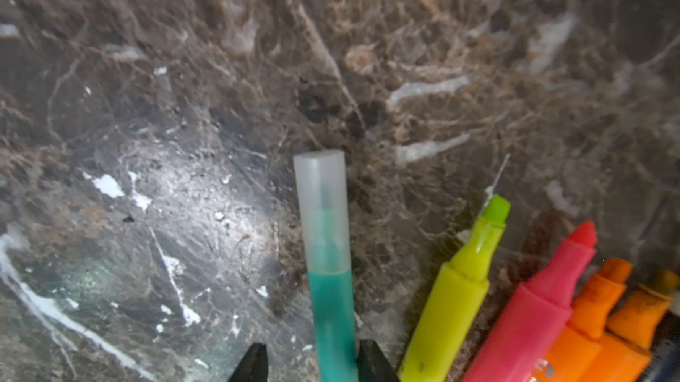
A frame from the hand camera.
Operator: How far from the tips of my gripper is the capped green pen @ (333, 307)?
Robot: 2.2 cm
